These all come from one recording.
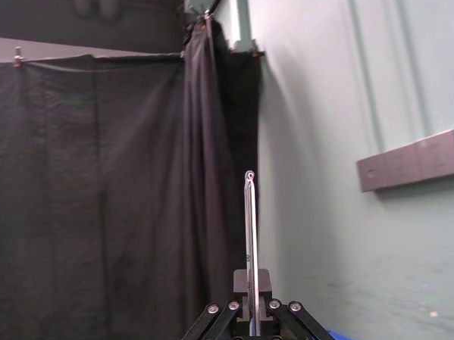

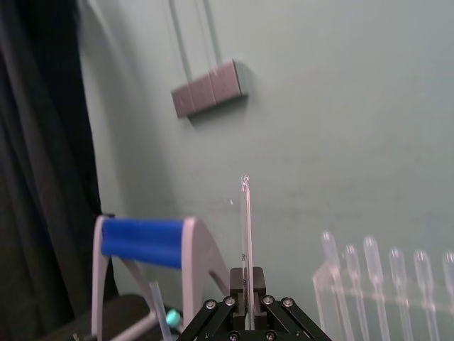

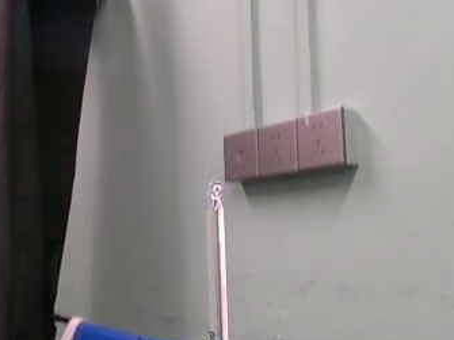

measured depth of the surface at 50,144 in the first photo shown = 117cm
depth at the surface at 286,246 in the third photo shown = 92cm
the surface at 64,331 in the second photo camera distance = 67cm
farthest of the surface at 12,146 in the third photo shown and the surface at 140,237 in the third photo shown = the surface at 140,237 in the third photo shown
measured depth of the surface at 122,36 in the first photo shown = 279cm
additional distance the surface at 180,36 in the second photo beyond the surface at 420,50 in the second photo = 35cm
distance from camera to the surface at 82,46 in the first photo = 266cm
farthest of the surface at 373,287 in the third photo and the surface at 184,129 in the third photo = the surface at 184,129 in the third photo
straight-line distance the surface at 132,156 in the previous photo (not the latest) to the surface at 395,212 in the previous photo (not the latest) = 97cm
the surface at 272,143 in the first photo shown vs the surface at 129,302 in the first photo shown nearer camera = the surface at 129,302 in the first photo shown
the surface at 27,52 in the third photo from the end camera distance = 253cm
